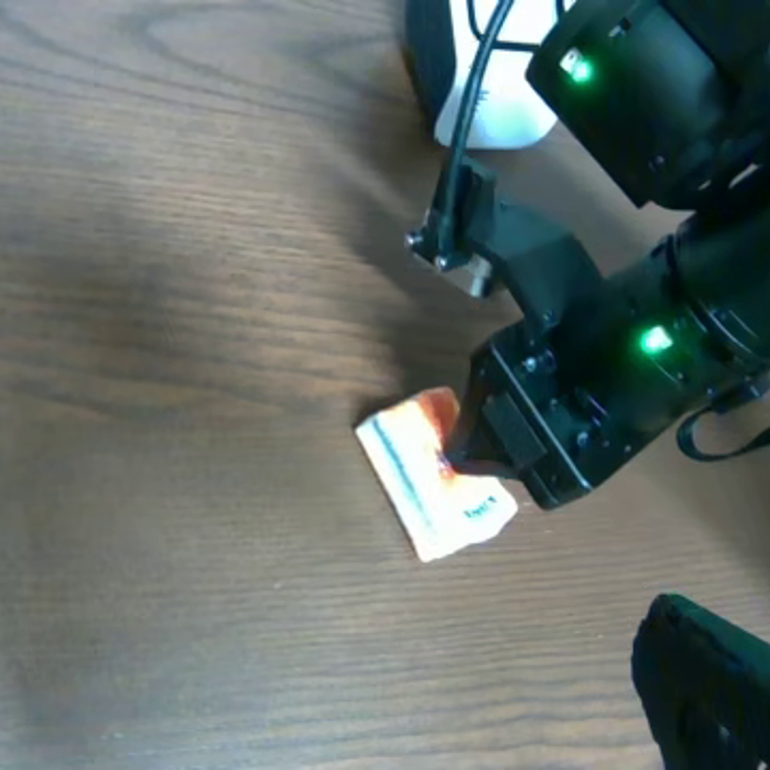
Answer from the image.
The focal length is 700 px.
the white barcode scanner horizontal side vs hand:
right
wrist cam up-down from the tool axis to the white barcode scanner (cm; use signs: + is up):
2.5
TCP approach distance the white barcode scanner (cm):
40.3
